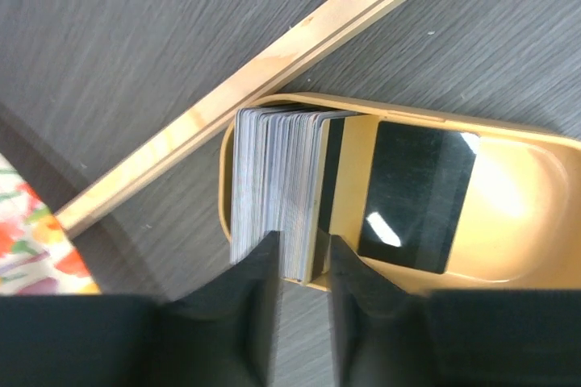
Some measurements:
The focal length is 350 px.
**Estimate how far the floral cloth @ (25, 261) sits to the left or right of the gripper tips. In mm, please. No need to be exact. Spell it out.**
one hundred eighty-three millimetres to the left

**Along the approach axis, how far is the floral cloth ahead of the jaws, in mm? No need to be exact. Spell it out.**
twenty-nine millimetres

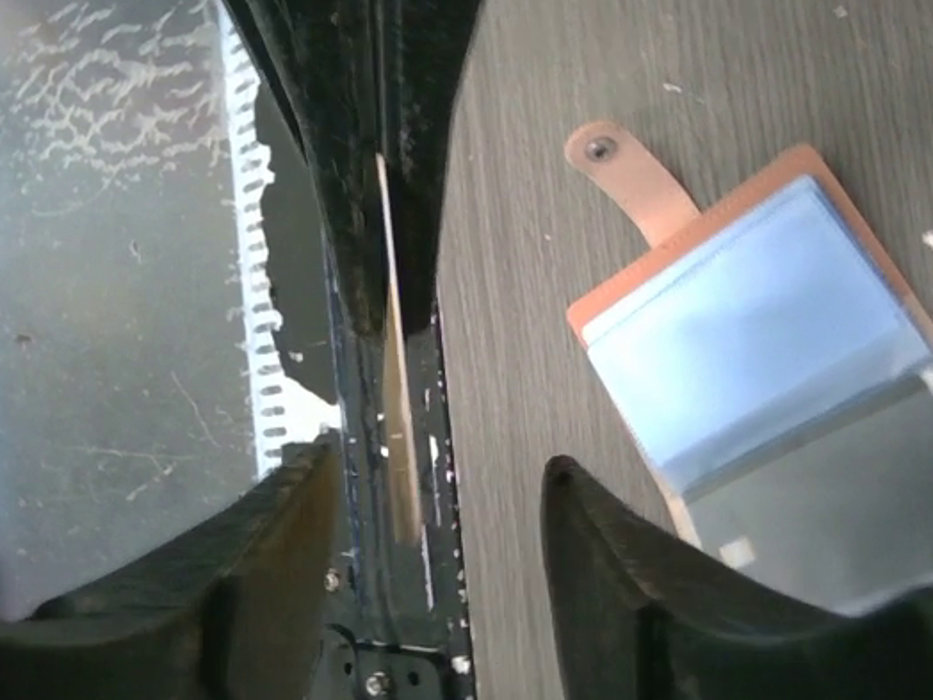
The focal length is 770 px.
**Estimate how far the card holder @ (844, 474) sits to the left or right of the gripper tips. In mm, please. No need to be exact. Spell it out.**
one hundred twenty-four millimetres to the right

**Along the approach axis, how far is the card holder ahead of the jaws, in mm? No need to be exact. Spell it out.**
forty-five millimetres

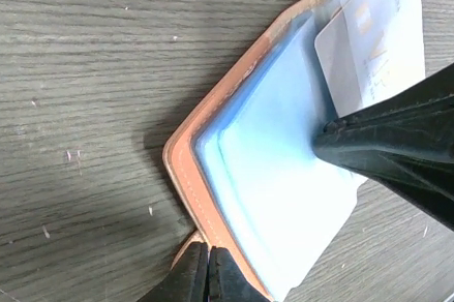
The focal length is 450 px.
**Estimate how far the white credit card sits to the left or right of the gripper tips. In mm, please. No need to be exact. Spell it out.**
sixty-six millimetres to the right

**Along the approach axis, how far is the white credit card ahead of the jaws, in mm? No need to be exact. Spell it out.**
eighty-two millimetres

